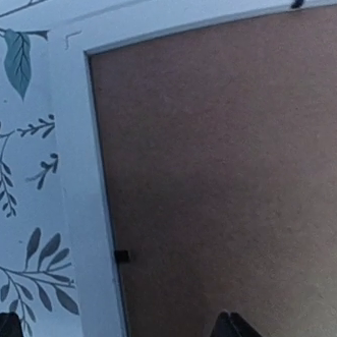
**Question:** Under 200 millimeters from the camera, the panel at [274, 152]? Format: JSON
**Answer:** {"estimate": true}

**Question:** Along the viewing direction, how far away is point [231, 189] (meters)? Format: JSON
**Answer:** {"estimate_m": 0.119}

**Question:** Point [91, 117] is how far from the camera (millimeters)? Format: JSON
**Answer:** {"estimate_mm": 129}

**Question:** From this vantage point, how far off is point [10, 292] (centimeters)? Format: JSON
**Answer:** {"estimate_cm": 13.3}

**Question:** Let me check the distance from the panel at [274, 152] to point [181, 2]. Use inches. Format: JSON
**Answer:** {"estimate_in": 2.7}

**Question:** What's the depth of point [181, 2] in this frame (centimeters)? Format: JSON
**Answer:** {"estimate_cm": 12.6}

